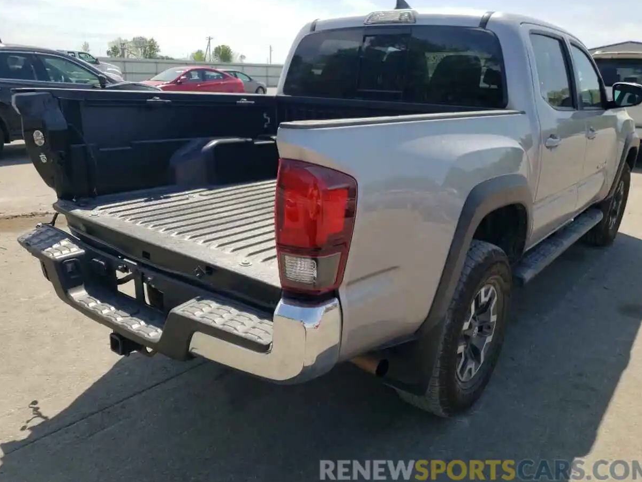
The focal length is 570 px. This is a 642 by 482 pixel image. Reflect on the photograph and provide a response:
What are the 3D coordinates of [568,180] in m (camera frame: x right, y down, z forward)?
(1.76, -0.43, 4.00)

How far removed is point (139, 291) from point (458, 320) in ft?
5.02

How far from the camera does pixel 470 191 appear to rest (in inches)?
100

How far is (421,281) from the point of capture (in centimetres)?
236

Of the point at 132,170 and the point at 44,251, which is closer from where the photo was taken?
the point at 44,251

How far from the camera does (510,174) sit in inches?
115

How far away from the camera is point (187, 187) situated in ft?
12.9

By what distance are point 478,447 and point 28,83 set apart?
10.1 metres

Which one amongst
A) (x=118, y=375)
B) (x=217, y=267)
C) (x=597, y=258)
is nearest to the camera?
(x=217, y=267)

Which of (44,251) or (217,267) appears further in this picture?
(44,251)

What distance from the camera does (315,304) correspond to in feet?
6.50

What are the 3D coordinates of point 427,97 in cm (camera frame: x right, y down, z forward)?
(71, -95, 377)

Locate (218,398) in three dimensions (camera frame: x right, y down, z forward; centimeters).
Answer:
(-58, 88, 318)

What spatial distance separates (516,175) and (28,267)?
4.16 m

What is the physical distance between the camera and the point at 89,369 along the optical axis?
3429 millimetres

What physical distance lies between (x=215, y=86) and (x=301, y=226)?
60.5 feet

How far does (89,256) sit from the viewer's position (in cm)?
287

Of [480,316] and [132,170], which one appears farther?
[132,170]

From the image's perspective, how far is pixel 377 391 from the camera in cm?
324

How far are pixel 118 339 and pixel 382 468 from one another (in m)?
1.36

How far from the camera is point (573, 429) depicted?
2936 mm

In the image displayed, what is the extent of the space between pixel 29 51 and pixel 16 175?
2697mm

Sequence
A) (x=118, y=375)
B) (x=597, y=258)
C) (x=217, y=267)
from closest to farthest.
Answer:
1. (x=217, y=267)
2. (x=118, y=375)
3. (x=597, y=258)
